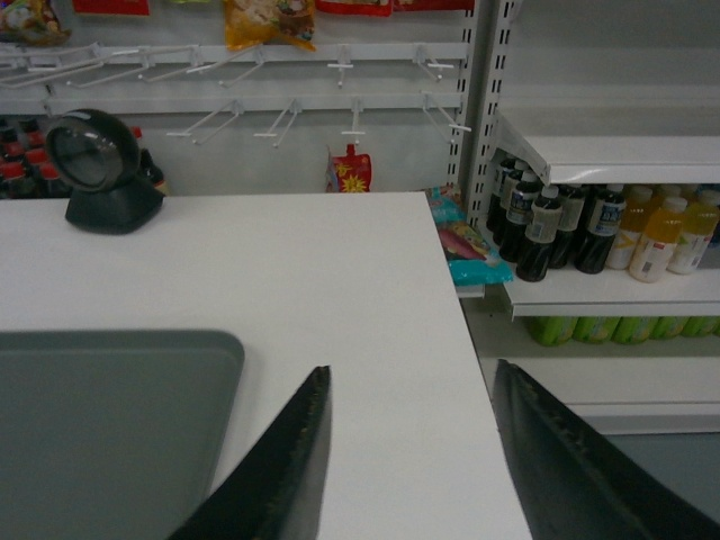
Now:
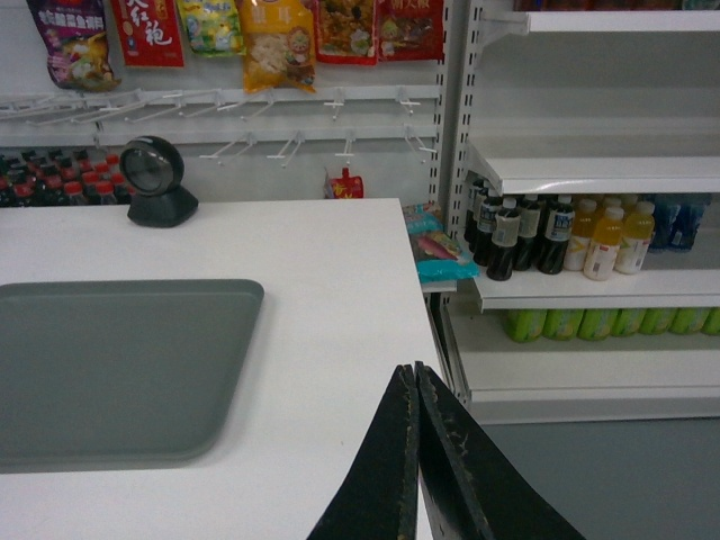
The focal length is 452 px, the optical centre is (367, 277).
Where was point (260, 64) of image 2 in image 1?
[245, 13]
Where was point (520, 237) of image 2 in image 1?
[558, 231]
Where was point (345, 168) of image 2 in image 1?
[351, 145]
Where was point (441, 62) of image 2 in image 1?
[470, 13]
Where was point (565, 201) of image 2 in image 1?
[615, 190]
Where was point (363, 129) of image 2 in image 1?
[372, 97]
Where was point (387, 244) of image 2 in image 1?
[416, 264]
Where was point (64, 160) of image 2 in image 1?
[7, 132]
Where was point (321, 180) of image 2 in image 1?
[321, 159]
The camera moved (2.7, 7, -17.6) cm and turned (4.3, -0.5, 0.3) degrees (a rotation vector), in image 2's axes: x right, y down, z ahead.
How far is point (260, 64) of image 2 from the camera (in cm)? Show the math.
Same point in image 1: (245, 13)
Lens distortion: small
With the camera's turn undone = (245, 13) rotated by (-4.3, 0.5, -0.3) degrees = (253, 58)
Shift in x = 253 − 260 = -7 px, too small to triangulate
Depth by eye ≈ 104.7 cm
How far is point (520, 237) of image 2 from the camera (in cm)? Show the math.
Same point in image 1: (558, 231)
Lens distortion: small
With the camera's turn undone = (558, 231) rotated by (-4.3, 0.5, -0.3) degrees = (562, 264)
Shift in x = 562 − 520 = 42 px
Pixels from centre = 562 − 367 = 195 px
Depth = (focal length × move right − pixels from centre × move ahead) ÷ shift = (452 × 2.7 − 195 × (-17.6)) ÷ 42 = (1220.4 − (-3432)) ÷ 42 = 4652.4 ÷ 42 = 110.8 cm
